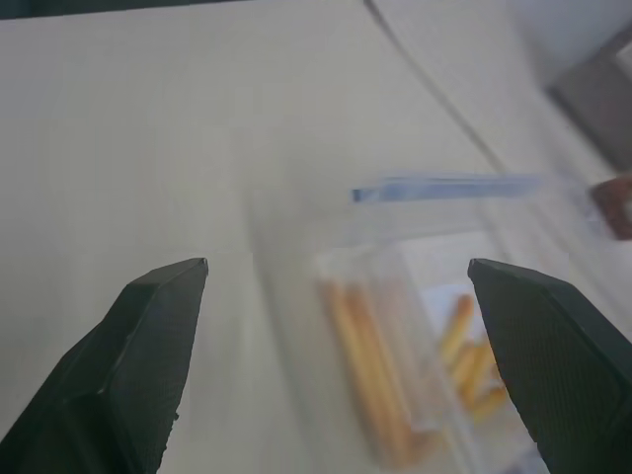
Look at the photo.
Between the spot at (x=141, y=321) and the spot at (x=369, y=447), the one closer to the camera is the spot at (x=141, y=321).
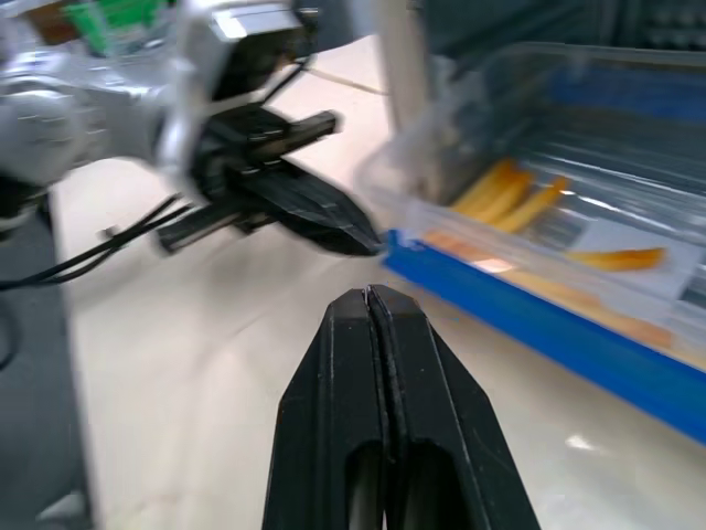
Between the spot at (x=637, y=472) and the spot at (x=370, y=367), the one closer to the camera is the spot at (x=370, y=367).
